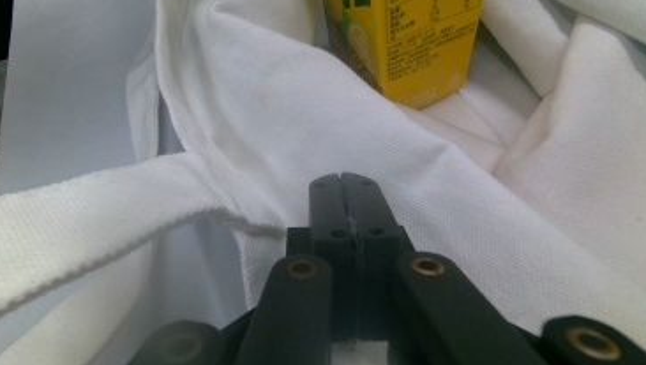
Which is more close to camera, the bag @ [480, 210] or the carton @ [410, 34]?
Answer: the bag
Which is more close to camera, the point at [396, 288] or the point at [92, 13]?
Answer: the point at [396, 288]
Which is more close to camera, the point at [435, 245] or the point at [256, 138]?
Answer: the point at [435, 245]
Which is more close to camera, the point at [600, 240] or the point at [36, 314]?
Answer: the point at [600, 240]
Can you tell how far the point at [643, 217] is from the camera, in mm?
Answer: 103 mm
